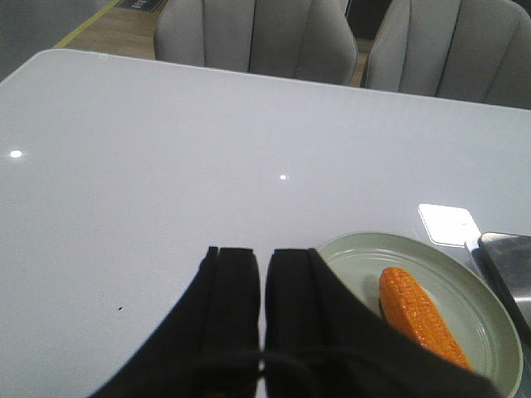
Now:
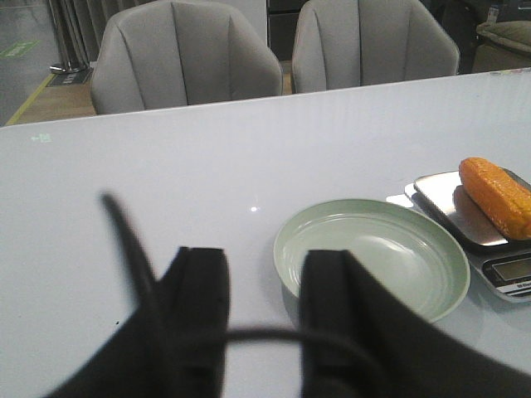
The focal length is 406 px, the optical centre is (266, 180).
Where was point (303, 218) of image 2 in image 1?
[344, 243]
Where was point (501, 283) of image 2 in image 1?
out of view
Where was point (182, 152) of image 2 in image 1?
[232, 125]
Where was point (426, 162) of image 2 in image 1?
[495, 210]
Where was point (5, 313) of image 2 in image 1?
[12, 260]
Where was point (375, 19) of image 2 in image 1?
[475, 24]
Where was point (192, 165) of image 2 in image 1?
[239, 143]
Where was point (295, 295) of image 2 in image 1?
hidden
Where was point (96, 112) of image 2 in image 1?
[155, 51]
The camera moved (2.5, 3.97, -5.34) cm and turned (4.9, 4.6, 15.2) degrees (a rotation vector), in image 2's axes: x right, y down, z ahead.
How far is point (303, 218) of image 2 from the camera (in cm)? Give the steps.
Same point in image 1: (344, 243)
Lens distortion: small
Corrected for the turn = (344, 243) rotated by (-4.9, -4.6, -15.2) degrees = (330, 259)
Parallax in y = 259 − 218 = 41 px
Pixels from centre = 259 − 180 = 79 px
Depth = (focal length × move down − pixels from centre × move ahead) ÷ parallax = (406 × 3.97 − 79 × (-5.34)) ÷ 41 = (1611.82 − (-421.86)) ÷ 41 = 2033.68 ÷ 41 = 49.6 cm
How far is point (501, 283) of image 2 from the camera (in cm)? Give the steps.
Same point in image 1: out of view, so can't triangulate
Estimated depth ≈ 39.3 cm
